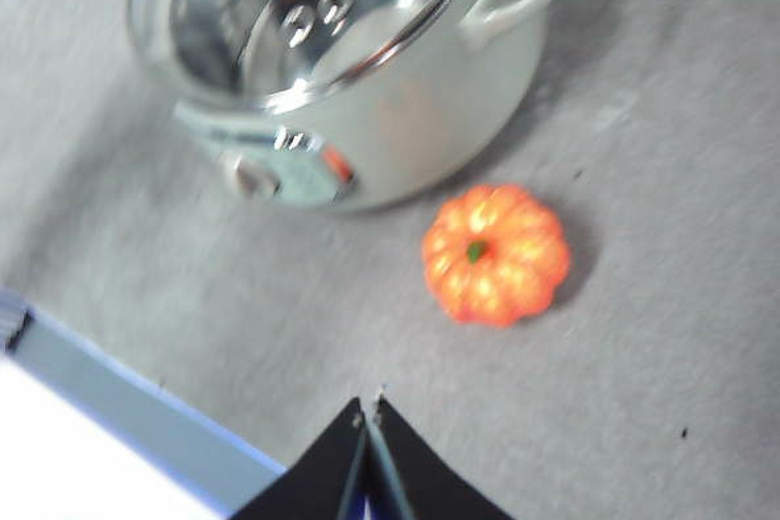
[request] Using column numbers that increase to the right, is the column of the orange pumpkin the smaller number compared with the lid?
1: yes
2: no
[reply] 2
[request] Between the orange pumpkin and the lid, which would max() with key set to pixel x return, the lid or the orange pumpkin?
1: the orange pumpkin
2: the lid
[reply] 1
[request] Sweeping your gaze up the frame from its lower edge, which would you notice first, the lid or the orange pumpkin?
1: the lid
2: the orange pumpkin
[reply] 2
